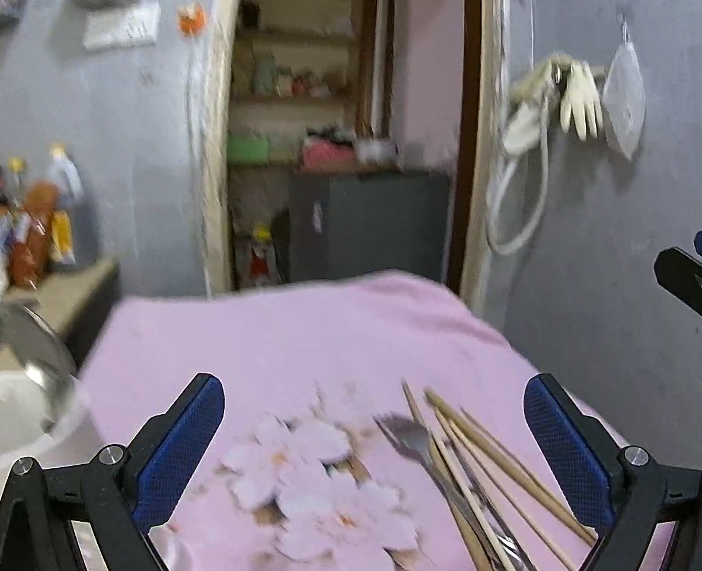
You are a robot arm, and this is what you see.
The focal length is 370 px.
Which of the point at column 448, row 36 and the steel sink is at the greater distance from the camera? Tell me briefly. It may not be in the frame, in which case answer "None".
None

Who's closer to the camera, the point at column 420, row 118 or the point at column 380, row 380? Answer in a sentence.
Weighing the point at column 420, row 118 against the point at column 380, row 380 for camera distance, the nearer is the point at column 380, row 380.

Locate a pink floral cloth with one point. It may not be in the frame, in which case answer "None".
column 274, row 342

